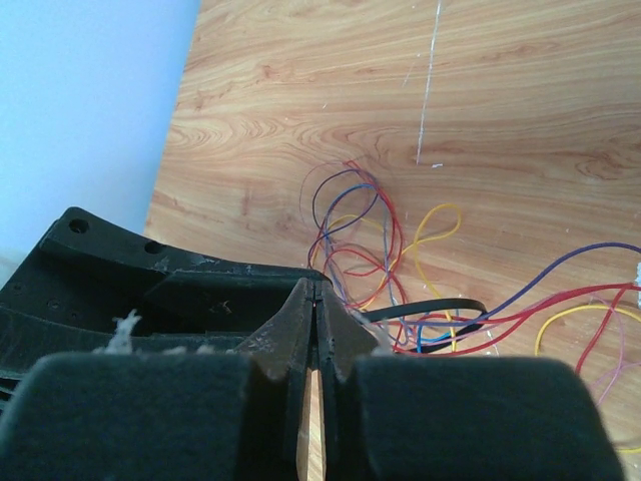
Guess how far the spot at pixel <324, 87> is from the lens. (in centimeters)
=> 43.2 cm
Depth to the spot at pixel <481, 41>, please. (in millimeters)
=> 306 mm
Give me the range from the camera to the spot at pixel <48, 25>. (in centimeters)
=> 61.9 cm
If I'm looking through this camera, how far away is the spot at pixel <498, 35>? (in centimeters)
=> 29.7 cm
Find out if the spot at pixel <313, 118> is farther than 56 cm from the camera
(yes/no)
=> No
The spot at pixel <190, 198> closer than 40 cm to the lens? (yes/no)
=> No
